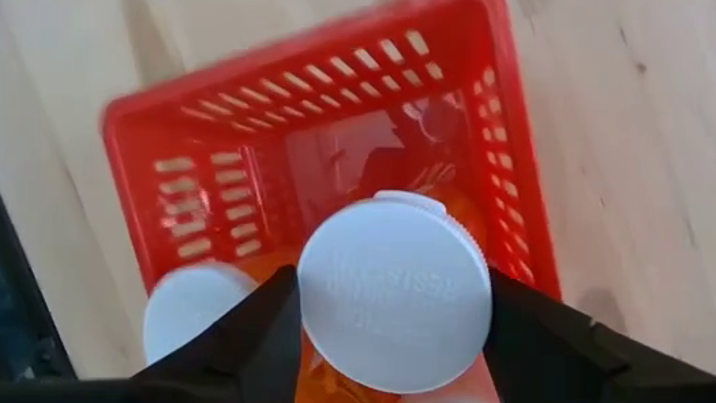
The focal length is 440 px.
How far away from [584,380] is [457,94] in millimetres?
103

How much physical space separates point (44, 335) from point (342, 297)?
19.8 cm

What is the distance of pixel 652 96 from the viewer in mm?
131

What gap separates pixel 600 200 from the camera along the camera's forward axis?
140mm

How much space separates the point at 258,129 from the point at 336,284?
0.273 feet

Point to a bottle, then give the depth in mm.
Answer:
[394, 290], 92 mm

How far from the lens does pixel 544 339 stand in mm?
75

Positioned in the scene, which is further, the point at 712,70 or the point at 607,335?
the point at 712,70

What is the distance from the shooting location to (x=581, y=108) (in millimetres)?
137

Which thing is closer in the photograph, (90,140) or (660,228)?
(660,228)

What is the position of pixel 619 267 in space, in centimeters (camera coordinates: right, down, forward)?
(8.4, 2.1, 14.2)

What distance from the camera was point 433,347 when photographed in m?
0.092

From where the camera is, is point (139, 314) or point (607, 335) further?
point (139, 314)

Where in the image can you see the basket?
(217, 92)

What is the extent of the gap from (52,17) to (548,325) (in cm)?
21.5

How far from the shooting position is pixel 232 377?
5.7 centimetres

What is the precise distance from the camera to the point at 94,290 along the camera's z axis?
20.2 centimetres

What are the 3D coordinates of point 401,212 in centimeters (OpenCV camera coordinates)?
(0.9, 0.2, 9.1)

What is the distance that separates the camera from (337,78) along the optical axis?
0.134 metres
